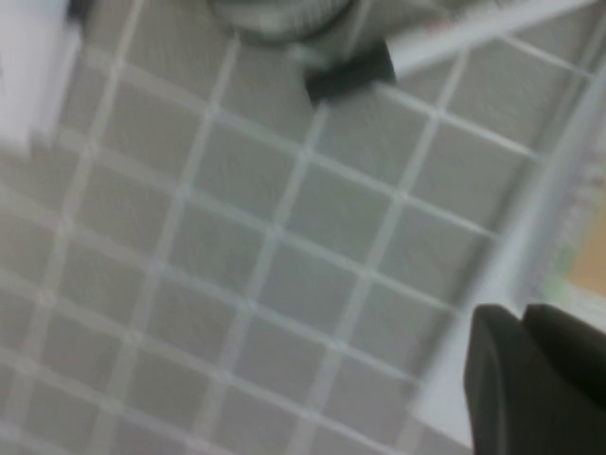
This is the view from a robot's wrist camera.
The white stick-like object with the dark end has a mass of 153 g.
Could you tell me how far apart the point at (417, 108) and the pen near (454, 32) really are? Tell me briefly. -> Close to 3.4 centimetres.
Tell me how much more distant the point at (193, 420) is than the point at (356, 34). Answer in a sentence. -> It's 4.5 centimetres deeper.
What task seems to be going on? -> Moving a gripper over a cluttered surface
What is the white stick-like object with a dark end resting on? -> The grey gridded surface
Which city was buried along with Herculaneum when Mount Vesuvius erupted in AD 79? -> Pompeii was buried in that eruption.
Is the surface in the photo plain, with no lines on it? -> No, pale lines form a grid across it.
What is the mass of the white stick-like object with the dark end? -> 153 g
